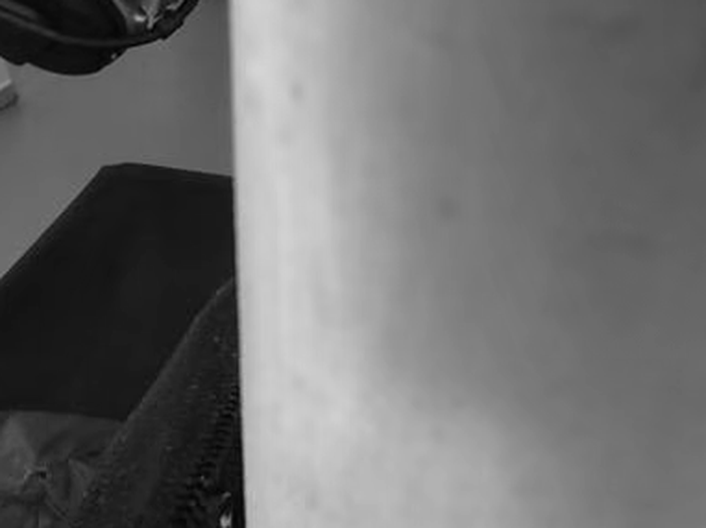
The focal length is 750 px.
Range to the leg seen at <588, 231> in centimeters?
5.0 cm

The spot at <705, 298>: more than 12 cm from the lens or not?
no

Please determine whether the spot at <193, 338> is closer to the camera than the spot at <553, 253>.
no

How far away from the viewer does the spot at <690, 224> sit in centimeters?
4.9 cm

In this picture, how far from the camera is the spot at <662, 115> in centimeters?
4.6 cm

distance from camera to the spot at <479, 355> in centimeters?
5.5 cm

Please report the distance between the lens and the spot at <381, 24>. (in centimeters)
4.8 cm

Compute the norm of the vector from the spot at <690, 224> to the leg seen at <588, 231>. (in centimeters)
0.7 cm

